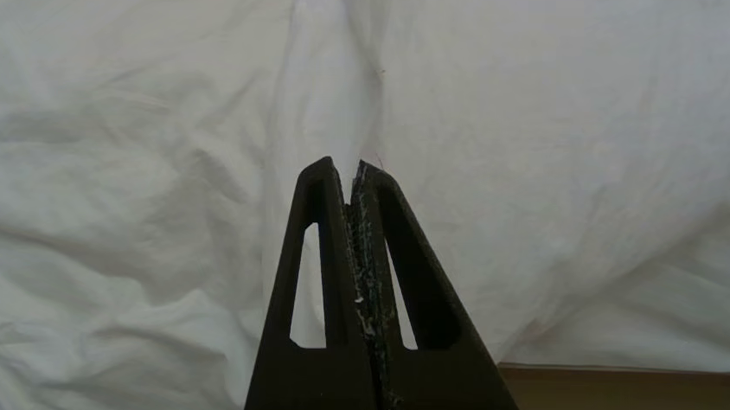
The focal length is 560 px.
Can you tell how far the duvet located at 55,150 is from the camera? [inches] The camera is 15.7 inches from the duvet located at 55,150.
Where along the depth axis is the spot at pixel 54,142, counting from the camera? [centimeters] 39.9 centimeters, roughly.
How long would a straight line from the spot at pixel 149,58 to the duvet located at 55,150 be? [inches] It comes to 3.9 inches.
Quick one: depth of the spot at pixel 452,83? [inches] The camera is 14.0 inches from the spot at pixel 452,83.
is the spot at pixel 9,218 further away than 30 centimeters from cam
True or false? true
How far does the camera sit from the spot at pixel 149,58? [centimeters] It's 40.5 centimeters away.
